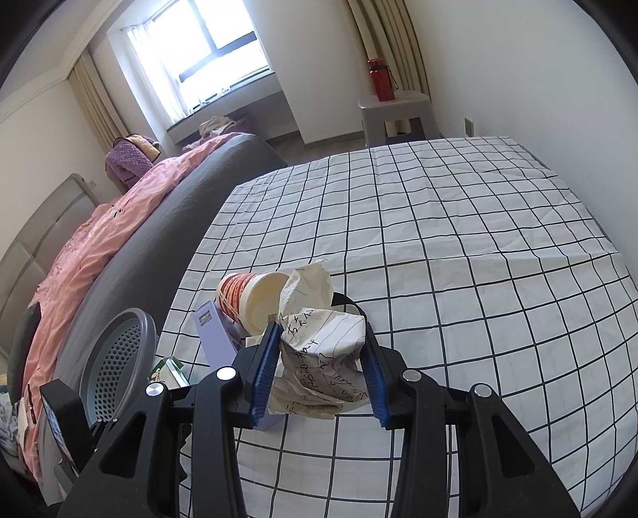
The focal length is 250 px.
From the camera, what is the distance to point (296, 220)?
0.39 m

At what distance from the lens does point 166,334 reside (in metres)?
0.30

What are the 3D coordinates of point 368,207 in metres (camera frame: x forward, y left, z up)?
(0.353, -0.073, 0.088)

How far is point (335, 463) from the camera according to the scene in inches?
5.85

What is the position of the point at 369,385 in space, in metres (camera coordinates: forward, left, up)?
(0.084, -0.019, -0.045)

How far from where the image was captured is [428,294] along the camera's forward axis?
0.743ft

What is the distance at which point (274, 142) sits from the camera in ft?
7.63

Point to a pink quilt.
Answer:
(87,247)

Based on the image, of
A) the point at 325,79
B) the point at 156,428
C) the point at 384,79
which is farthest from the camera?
the point at 325,79

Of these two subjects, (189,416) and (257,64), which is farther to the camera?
(257,64)

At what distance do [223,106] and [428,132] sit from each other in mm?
1948

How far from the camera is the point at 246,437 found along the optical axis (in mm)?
182

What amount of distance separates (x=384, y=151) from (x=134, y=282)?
667mm

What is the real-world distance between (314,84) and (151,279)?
1.72m

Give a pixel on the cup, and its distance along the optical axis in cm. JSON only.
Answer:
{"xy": [249, 297], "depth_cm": 20.9}

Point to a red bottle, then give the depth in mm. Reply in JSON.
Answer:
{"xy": [380, 80], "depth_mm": 715}

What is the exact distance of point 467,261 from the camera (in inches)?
9.02

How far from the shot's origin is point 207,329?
0.762 ft

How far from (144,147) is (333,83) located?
1.59 m

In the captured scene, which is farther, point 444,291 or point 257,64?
point 257,64
